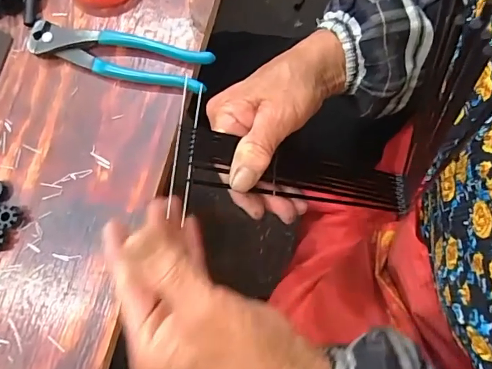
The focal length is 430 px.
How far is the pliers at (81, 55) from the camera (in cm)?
37.7
